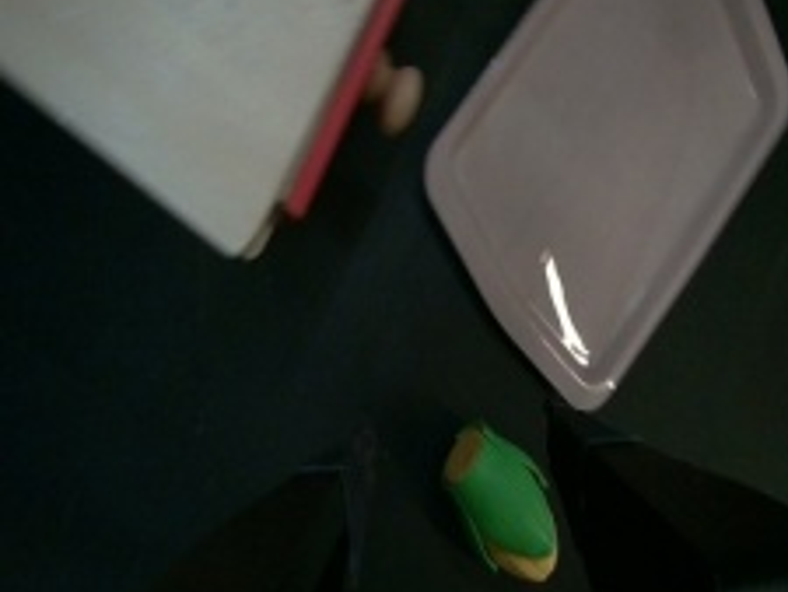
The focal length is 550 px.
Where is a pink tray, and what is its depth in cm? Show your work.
Position in the image: (635, 148)
Edge pixels: (497, 56), (729, 213)
Size in the image = √((729 − 497)² + (213 − 56)²) = 280 px
True size ≈ 16.0 cm
Distance = focal length × true size / size in the image = 550 × 16.0 / 280 = 31.4 cm
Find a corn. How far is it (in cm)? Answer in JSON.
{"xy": [499, 506], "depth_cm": 27.1}
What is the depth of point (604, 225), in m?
0.30
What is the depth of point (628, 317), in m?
0.31
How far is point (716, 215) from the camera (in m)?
0.33
